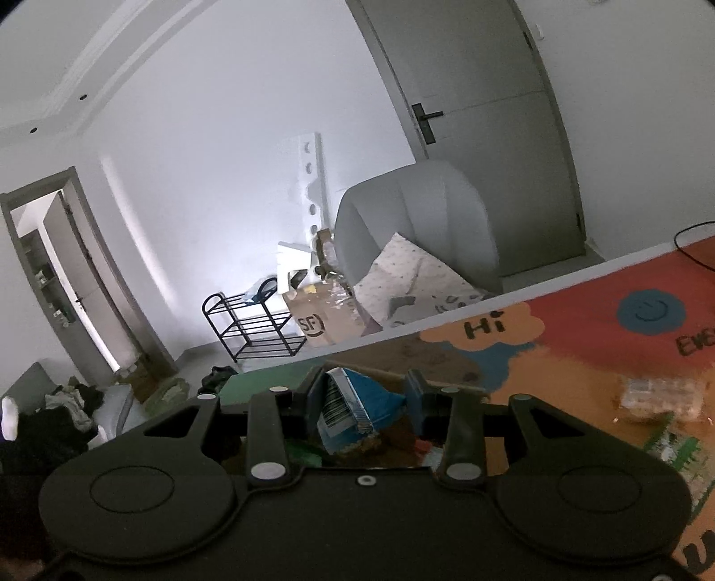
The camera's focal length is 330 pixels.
the spot at pixel [111, 221] range from camera = 2.088 metres
which farther the blue snack packet at [353, 402] or the mat at [581, 322] = the mat
the spot at pixel [637, 397] → the blue snack packet at [353, 402] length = 0.237 metres
